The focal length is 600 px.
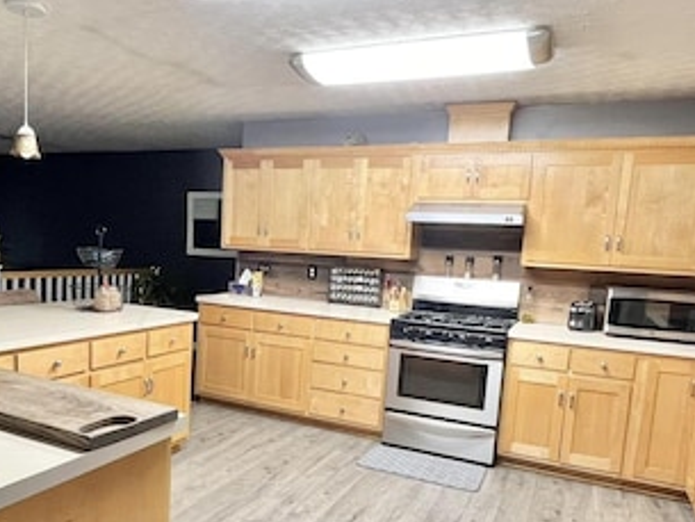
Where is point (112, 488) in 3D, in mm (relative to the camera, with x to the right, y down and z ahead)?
(-552, 535, 1298)

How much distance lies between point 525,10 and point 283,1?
3.28 feet

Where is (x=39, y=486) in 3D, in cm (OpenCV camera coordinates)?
(-57, 42, 101)

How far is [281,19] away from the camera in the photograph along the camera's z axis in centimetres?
282

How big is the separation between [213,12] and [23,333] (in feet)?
5.55

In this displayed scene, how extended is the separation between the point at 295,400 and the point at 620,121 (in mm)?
2902

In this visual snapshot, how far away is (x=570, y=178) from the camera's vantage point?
410 cm

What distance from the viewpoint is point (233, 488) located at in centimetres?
314

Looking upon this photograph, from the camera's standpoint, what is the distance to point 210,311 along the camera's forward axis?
4.70 metres

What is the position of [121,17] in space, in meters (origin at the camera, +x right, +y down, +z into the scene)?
(-1.06, -1.12, 2.81)

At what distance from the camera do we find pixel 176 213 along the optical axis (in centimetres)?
732

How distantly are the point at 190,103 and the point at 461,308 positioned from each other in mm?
2570

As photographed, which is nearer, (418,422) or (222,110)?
(418,422)

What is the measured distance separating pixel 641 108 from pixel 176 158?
16.7ft

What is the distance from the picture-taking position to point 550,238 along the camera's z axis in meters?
4.14

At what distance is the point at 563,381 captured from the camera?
3742 millimetres

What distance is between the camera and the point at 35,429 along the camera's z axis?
1202 millimetres

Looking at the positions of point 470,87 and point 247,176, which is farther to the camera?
point 247,176

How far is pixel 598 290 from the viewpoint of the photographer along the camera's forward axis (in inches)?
169

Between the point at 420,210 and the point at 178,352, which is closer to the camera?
the point at 178,352

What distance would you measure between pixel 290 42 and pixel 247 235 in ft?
6.99
